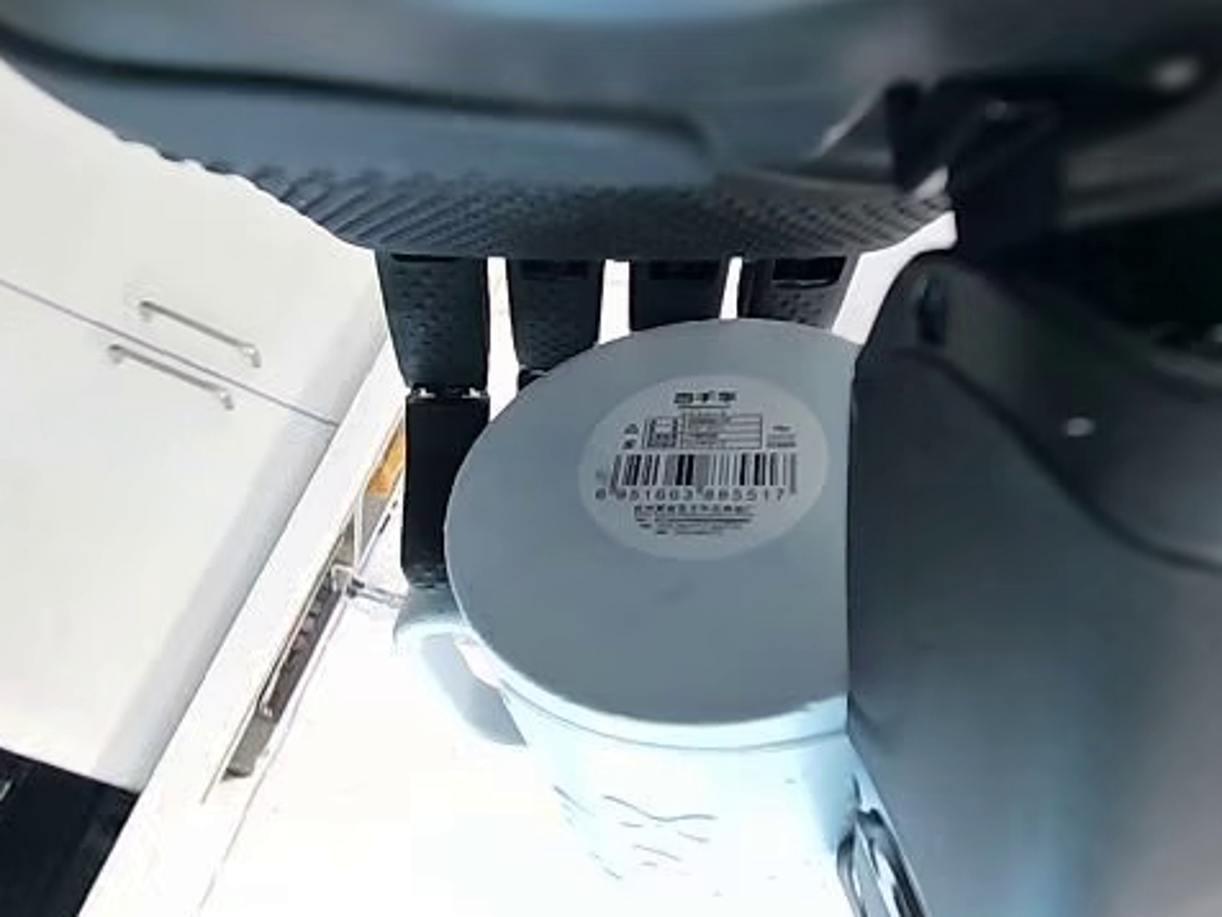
How wide does the white barcode label at (704,468) measure? [centimeters]
2.9 centimetres
